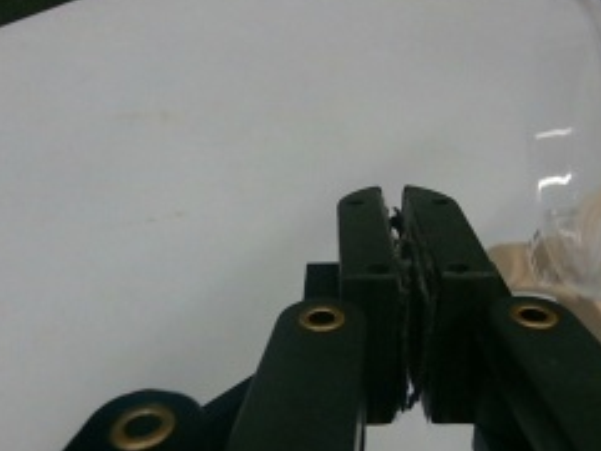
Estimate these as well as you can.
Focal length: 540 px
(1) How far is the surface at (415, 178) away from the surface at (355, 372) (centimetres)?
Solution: roughly 25.3 centimetres
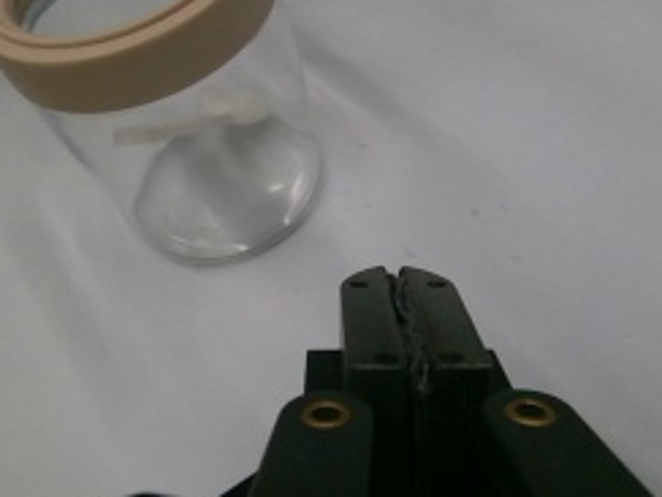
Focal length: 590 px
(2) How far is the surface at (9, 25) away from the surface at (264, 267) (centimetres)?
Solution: roughly 10.2 centimetres
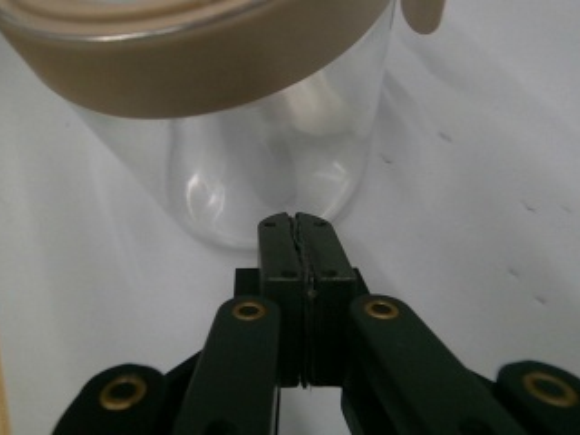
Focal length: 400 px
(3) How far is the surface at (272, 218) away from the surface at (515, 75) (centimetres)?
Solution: roughly 11.6 centimetres
